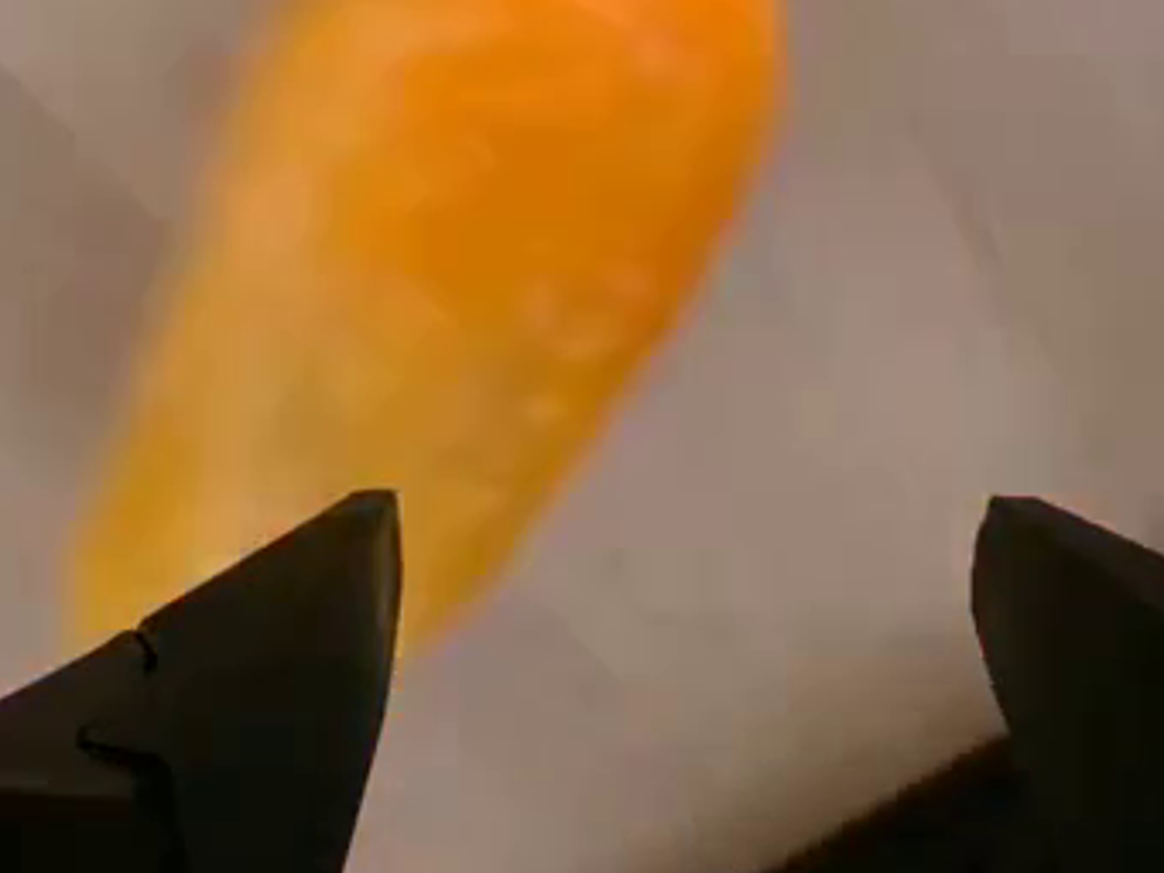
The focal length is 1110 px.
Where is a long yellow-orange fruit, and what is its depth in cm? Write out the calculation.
Position in the image: (450, 241)
Edge pixels: (208, 182), (638, 370)
Size in the image = √((638 − 208)² + (370 − 182)²) = 469 px
Physical size ≈ 6.1 cm
Depth = focal length × physical size ÷ size in the image = 1110 × 6.1 ÷ 469 = 14.4 cm
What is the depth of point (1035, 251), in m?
0.160
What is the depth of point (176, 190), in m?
0.139
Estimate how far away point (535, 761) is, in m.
0.191
